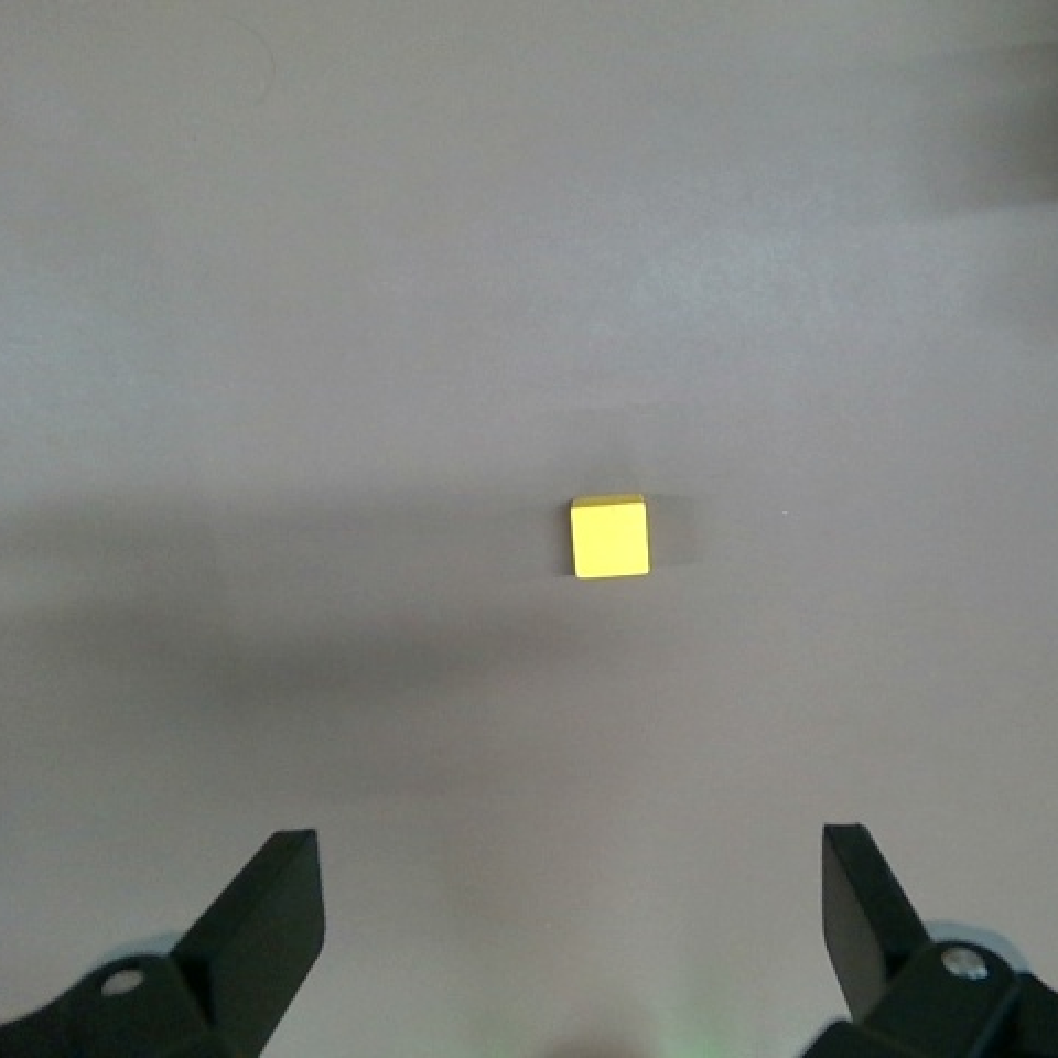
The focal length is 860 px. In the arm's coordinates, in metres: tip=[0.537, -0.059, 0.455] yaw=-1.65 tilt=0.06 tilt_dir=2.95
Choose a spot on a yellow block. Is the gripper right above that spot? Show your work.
Yellow block: pixel (607, 523)
Where the gripper would land: (611, 517)
Offset right in the picture ≈ -0.002 m
Offset up in the picture ≈ -0.004 m
Picture right, in the arm's axes = (cos(yaw), sin(yaw)) = (cos(-1.65), sin(-1.65)) = (-0.079, -0.997)
Picture up, in the arm's axes = (-sin(yaw), cos(yaw)) = (0.997, -0.079)
Move = offset right × picture right + offset up × picture up = -0.002 × (-0.079, -0.997) + (-0.004) × (0.997, -0.079) = (-0.004, 0.002) m
Target = tip + move = (0.537, -0.059) + (-0.004, 0.002) = (0.533, -0.057) m
Length of the move = √((-0.004)² + 0.002²) = 0.004 m
Lined up (within 0.02 m)? 0.004 < 0.02, so yes
